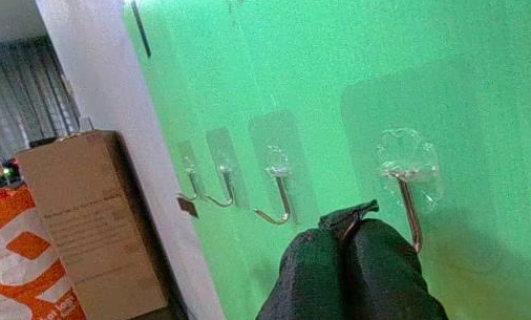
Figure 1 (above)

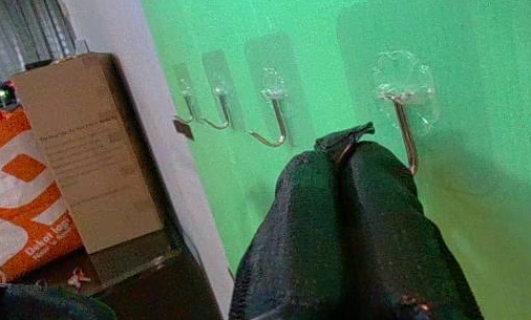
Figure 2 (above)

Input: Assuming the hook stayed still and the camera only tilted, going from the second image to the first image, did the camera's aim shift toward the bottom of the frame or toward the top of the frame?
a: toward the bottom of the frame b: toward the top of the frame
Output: b: toward the top of the frame
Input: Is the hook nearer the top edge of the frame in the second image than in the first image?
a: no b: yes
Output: b: yes
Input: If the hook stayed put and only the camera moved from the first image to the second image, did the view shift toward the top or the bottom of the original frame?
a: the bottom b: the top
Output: a: the bottom
